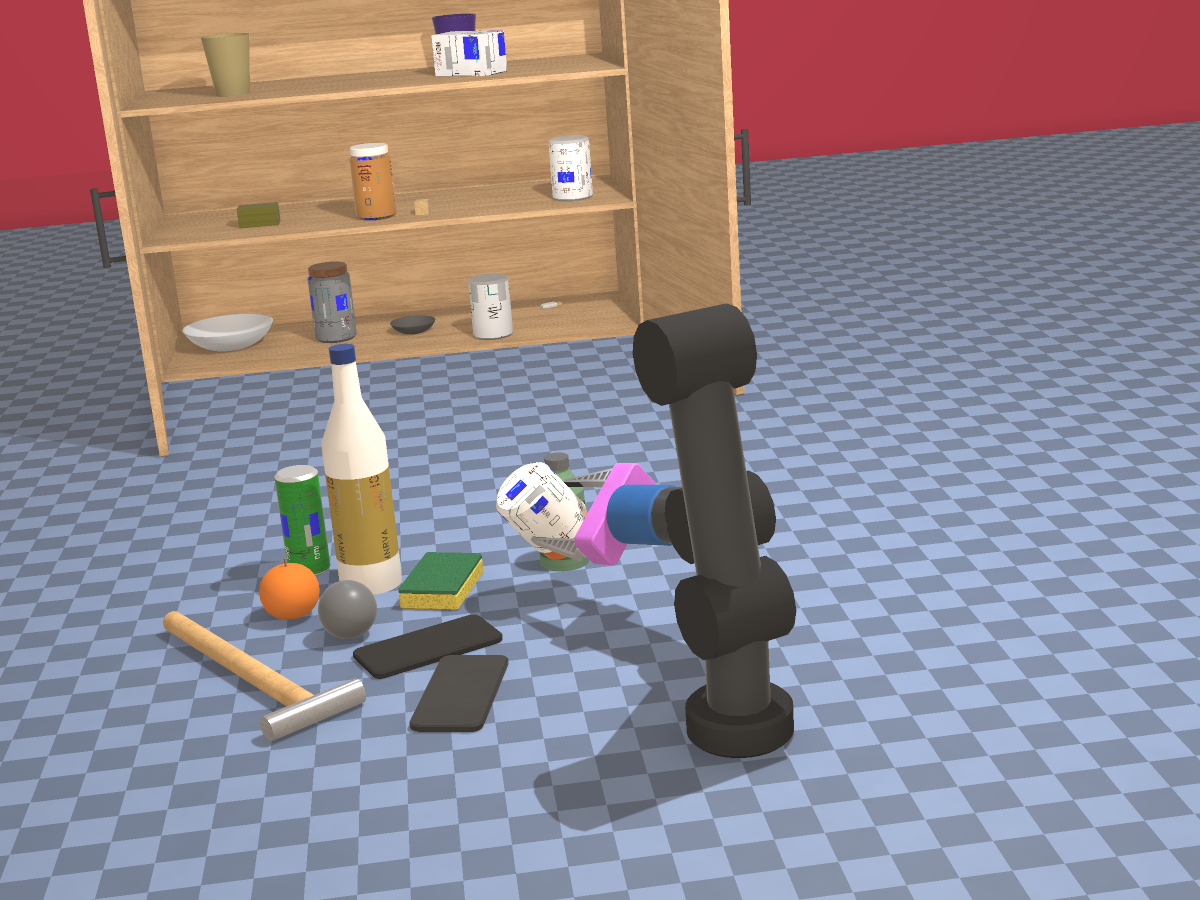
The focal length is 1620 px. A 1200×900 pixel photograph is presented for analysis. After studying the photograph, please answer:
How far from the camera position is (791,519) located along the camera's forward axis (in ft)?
6.873

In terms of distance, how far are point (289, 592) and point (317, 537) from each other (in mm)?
148

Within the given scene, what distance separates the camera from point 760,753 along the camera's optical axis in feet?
5.040

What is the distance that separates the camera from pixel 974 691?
5.351ft

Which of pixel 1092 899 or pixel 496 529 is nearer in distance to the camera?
pixel 1092 899

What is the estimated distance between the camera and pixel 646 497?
172.6 centimetres

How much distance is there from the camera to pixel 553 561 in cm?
198.6

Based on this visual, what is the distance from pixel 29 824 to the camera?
4.973 ft

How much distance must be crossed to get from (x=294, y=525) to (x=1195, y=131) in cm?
352.3

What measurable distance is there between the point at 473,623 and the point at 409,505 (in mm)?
429

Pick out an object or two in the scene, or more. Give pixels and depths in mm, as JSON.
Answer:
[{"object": "jar", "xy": [540, 505], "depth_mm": 1830}, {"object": "phone", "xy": [459, 694], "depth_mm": 1684}]

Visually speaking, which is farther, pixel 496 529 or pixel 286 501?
pixel 496 529

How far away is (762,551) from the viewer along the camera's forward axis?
6.572 feet

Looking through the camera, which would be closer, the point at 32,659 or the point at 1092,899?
the point at 1092,899

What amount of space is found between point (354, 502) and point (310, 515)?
103mm

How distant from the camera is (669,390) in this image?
1.471 meters

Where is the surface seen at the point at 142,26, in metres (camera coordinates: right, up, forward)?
(-0.848, 0.785, 3.006)

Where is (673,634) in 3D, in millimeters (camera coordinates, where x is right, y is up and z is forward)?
(82, -205, 1801)
